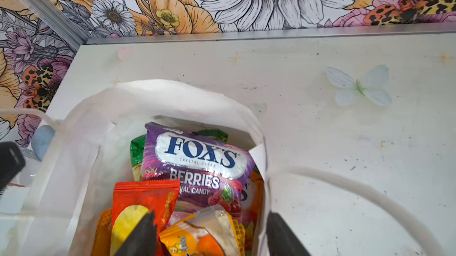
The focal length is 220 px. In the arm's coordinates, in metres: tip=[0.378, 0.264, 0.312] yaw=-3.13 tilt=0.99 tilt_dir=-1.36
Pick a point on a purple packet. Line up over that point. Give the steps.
Purple packet: at (213, 166)
Going straight down, the gripper lands at: (245, 226)
Error right in the picture ≈ -0.026 m
Error up in the picture ≈ 0.049 m
Picture right, in the arm's axes = (cos(yaw), sin(yaw)) = (cos(-3.13), sin(-3.13)) = (-1.000, -0.012)
Picture up, in the arm's axes = (-sin(yaw), cos(yaw)) = (0.012, -1.000)
Move = error right × picture right + error up × picture up = -0.026 × (-1.000, -0.012) + 0.049 × (0.012, -1.000) = (0.027, -0.049) m
Target = tip + move = (0.378, 0.264) + (0.027, -0.049) = (0.405, 0.215) m
Distance to move = √(0.027² + (-0.049)²) = 0.056 m
Lined up before moving (within 0.02 m)? 0.056 ≥ 0.02, so no
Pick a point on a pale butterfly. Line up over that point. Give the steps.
Pale butterfly: at (354, 87)
Going straight down, the gripper lands at: (245, 226)
Error right in the picture ≈ 0.196 m
Error up in the picture ≈ 0.211 m
Picture right, in the arm's axes = (cos(yaw), sin(yaw)) = (cos(-3.13), sin(-3.13)) = (-1.000, -0.012)
Picture up, in the arm's axes = (-sin(yaw), cos(yaw)) = (0.012, -1.000)
Move = error right × picture right + error up × picture up = 0.196 × (-1.000, -0.012) + 0.211 × (0.012, -1.000) = (-0.193, -0.213) m
Target = tip + move = (0.378, 0.264) + (-0.193, -0.213) = (0.185, 0.051) m
Distance to move = √((-0.193)² + (-0.213)²) = 0.287 m
Lined up before moving (within 0.02 m)? 0.287 ≥ 0.02, so no
